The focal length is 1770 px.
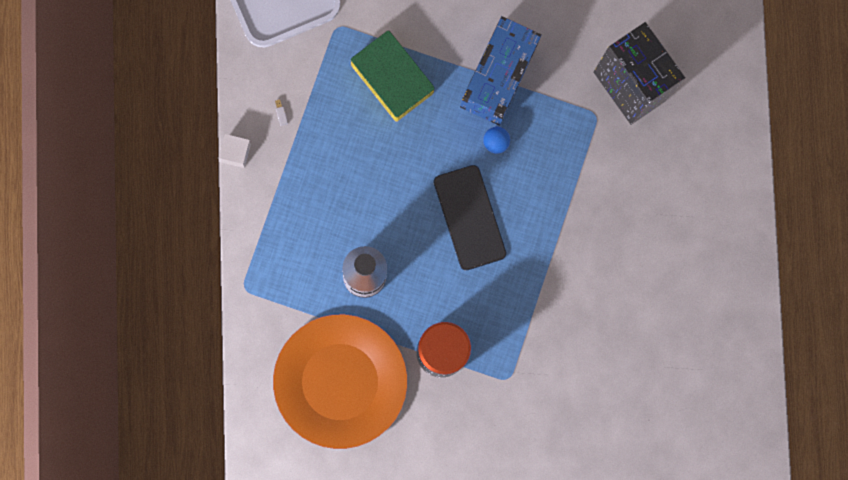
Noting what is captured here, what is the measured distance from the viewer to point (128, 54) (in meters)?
3.361

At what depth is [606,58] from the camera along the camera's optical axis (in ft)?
8.348

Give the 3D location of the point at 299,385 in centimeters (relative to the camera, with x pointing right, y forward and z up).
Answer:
(-18.1, 258.2, -21.2)

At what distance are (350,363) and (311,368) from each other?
0.188ft

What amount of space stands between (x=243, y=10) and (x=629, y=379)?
0.794 meters

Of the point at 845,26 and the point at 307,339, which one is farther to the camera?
the point at 845,26

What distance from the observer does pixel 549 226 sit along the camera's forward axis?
103.53 inches

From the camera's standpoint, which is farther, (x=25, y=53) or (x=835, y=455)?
(x=835, y=455)

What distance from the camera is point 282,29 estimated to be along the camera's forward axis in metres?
2.650

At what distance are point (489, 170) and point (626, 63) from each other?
0.278m

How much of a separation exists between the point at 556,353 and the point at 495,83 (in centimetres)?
40.6

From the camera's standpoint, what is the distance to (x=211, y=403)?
3.286 metres

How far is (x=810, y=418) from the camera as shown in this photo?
3.322 meters

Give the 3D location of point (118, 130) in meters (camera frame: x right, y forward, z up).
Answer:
(-0.576, 3.343, 0.206)

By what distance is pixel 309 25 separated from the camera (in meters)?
2.644

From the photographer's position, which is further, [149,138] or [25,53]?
[149,138]

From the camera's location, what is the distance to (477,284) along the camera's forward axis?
8.580 ft
